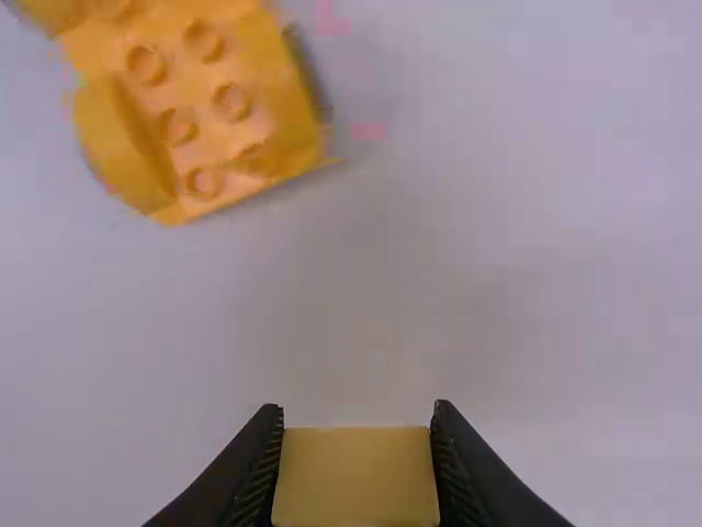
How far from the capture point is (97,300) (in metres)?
0.141

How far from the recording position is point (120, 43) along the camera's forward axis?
0.346ft

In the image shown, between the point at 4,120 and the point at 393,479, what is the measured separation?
0.146 m

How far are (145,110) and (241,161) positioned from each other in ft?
0.087

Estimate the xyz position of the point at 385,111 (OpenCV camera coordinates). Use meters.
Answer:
(0.010, -0.049, 0.135)

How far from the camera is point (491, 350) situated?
157 mm

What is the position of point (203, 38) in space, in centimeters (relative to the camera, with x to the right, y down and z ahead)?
(-3.7, -5.6, 10.5)

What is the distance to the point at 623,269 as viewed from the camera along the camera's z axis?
0.154 meters

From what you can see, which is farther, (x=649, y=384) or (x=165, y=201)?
(x=649, y=384)

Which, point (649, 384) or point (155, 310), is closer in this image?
point (155, 310)

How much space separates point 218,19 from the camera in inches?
4.11

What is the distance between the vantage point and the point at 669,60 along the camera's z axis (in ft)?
0.454

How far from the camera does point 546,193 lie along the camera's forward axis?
0.475 feet

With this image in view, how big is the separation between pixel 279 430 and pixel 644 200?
0.470 feet

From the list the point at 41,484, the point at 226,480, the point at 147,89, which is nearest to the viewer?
the point at 226,480

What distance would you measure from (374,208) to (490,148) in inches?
1.67

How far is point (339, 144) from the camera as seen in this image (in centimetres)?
13.6

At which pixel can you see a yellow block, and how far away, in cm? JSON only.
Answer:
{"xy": [354, 477], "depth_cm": 8.3}
